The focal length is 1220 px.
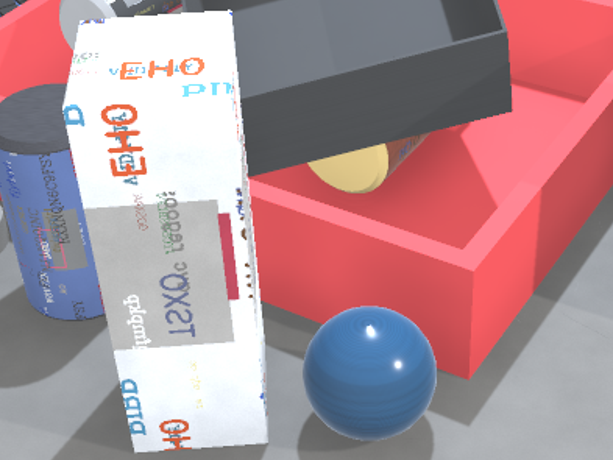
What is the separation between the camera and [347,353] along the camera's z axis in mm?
577

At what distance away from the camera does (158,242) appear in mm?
534

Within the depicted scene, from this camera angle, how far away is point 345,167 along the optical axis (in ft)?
2.502

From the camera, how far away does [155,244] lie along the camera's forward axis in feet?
1.755

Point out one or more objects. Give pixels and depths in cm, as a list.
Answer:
- ball (368, 373): 57.2 cm
- bin (343, 16): 77.1 cm

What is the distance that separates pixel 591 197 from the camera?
74.3 cm

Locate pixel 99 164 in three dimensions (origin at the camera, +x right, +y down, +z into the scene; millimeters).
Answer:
(-86, -27, 508)

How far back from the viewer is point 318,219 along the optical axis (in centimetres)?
64.0

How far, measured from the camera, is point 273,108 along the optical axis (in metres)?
0.675

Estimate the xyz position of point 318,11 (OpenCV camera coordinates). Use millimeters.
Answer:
(8, -137, 776)

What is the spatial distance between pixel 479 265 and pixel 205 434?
0.527ft

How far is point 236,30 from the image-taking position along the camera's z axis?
2.563ft
